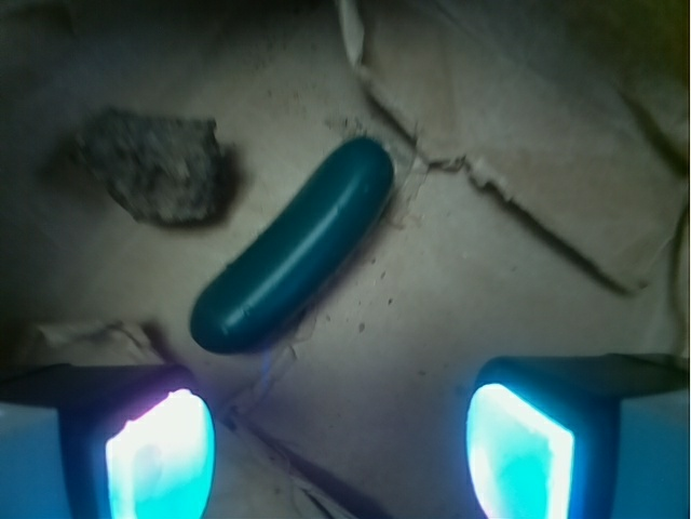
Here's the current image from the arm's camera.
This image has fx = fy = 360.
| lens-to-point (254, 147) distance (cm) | 11.9 |
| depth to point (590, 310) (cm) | 11.0 |
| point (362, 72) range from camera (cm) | 10.1 |
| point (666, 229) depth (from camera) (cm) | 11.0 |
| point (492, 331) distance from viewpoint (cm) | 10.9 |
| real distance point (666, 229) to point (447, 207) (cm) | 7.6 |
